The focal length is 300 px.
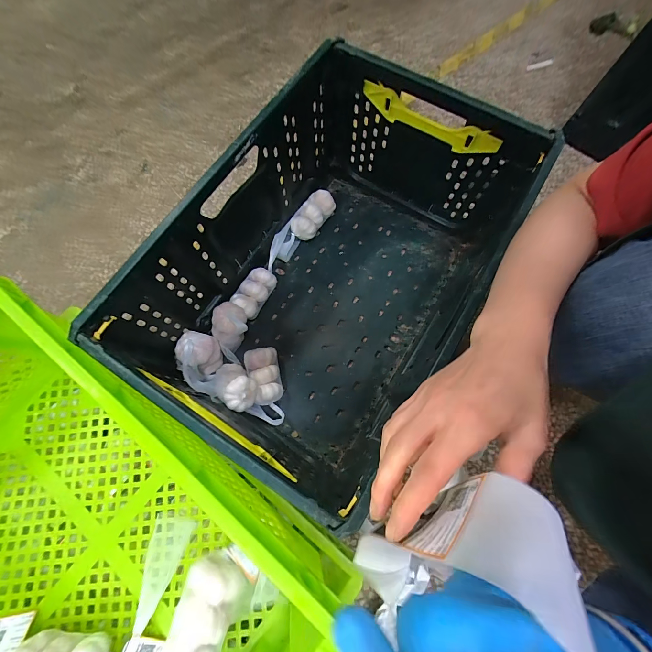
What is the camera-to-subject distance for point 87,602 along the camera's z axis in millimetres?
400

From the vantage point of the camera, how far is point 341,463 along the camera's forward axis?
56.4 cm

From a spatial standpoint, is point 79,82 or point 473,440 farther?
point 79,82

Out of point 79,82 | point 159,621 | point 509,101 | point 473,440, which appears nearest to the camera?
point 473,440

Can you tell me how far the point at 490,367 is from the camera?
22.1cm

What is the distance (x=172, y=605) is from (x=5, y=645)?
0.203 meters

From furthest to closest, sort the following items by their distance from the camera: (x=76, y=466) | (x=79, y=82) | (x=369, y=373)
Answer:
(x=79, y=82) → (x=369, y=373) → (x=76, y=466)

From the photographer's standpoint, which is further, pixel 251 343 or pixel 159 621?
pixel 251 343

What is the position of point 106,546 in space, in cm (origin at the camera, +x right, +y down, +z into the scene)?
(-30.1, 30.3, 41.8)

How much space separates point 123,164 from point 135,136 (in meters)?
0.084

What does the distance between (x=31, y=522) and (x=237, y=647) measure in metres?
0.334

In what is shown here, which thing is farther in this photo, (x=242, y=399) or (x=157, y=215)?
(x=157, y=215)

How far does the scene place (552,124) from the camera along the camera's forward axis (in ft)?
2.404

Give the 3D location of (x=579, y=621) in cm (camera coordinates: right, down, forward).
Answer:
(10.4, 12.1, 12.5)

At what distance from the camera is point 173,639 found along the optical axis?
30.8 cm

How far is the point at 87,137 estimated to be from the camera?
78.5cm

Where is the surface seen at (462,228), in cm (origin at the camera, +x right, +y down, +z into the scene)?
(28.6, -20.5, 63.7)

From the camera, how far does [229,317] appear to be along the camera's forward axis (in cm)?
54.5

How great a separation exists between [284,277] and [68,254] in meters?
0.507

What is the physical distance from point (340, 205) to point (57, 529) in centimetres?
74.1

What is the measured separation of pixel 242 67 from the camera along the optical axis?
773 mm

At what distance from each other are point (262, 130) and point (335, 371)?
435mm

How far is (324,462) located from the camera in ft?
1.871
